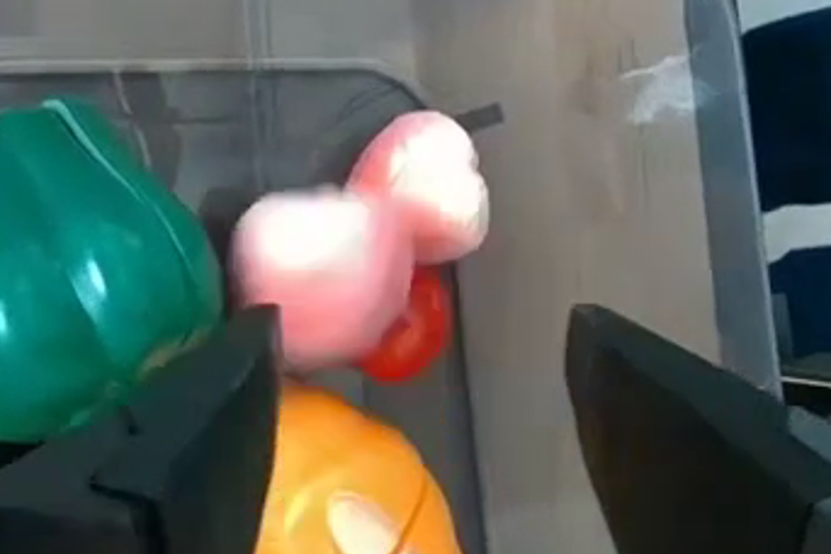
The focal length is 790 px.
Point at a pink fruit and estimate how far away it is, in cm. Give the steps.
Location: (321, 241)
Opposite edges: (317, 190), (328, 362)
Size in pixels = √((328 − 317)² + (362 − 190)²) = 172 px
True size ≈ 3.3 cm
Depth = focal length × true size / size in pixels = 790 × 3.3 / 172 = 15.2 cm
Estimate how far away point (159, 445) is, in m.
0.066
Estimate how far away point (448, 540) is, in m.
0.157
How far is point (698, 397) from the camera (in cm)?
7.7
